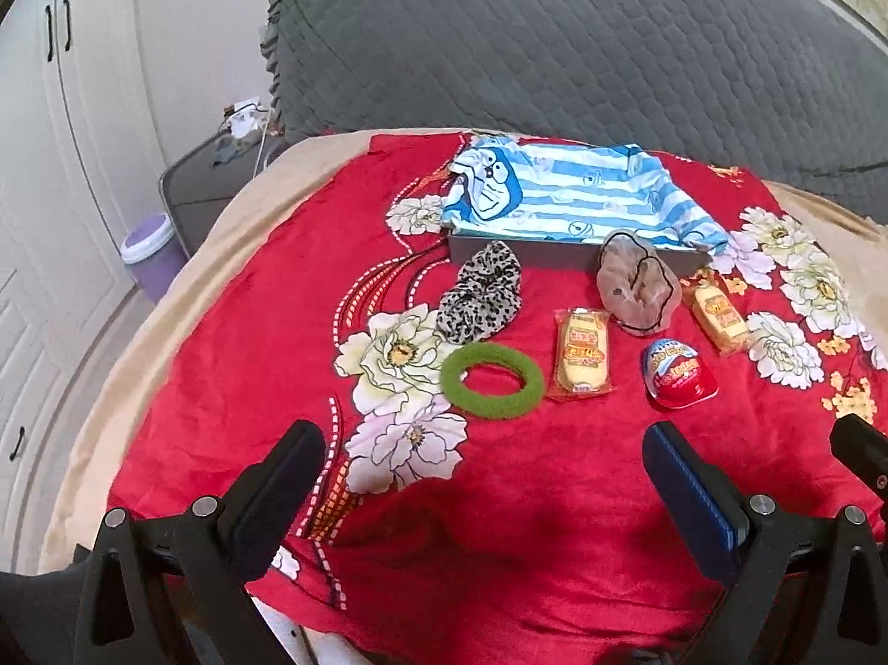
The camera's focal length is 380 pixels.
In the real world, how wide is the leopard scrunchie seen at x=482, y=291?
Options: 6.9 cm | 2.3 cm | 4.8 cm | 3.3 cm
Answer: 6.9 cm
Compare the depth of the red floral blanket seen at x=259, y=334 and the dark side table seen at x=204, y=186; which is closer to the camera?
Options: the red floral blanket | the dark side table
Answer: the red floral blanket
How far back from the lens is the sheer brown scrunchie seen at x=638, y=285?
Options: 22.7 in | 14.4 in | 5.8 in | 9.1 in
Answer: 14.4 in
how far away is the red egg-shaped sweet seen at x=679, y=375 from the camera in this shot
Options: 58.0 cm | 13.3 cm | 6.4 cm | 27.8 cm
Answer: 27.8 cm
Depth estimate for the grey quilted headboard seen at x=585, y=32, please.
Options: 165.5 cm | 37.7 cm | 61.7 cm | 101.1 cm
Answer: 61.7 cm
